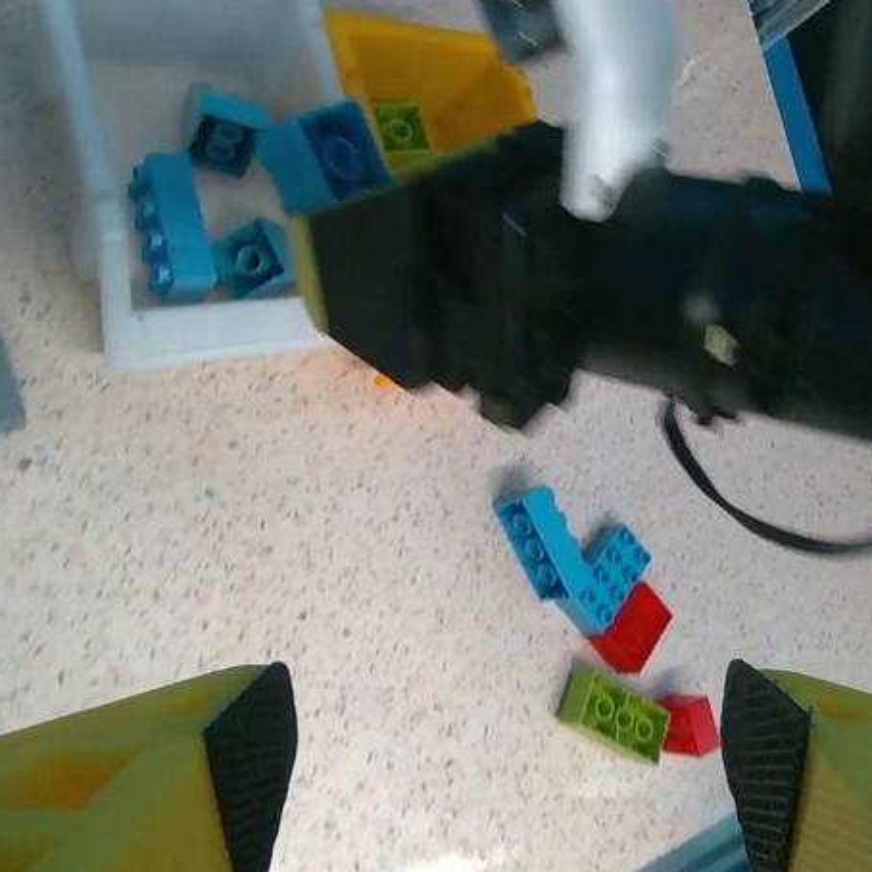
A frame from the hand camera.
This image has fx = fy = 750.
Q1. In which direction, left or right, would the red lego @ column 629, row 642 travel across the frame if it were taken away from the middle?
A1. Right.

Q2. Going by the picture, should the lime green lego @ column 611, row 715 be shifted right or left to make it more off-centre?
A2. Right.

Q3. Would the red lego @ column 629, row 642 survive a crop that discards the right half of the image?
A3. No.

